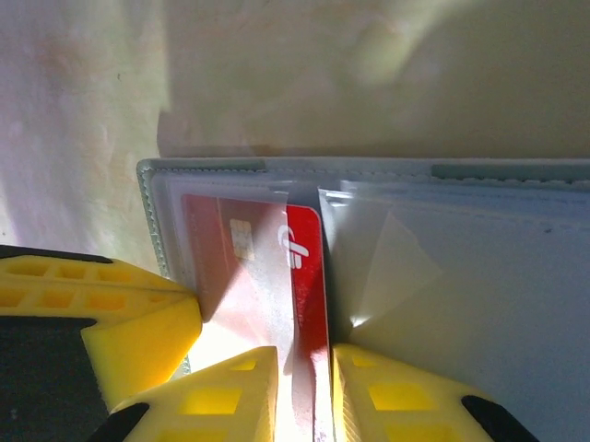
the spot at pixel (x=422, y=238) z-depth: 69 mm.
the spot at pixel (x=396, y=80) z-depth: 69 mm.
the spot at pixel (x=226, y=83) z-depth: 96 mm.
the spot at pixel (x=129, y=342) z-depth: 96 mm.
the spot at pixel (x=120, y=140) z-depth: 140 mm.
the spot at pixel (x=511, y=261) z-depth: 60 mm.
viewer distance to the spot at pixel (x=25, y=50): 169 mm.
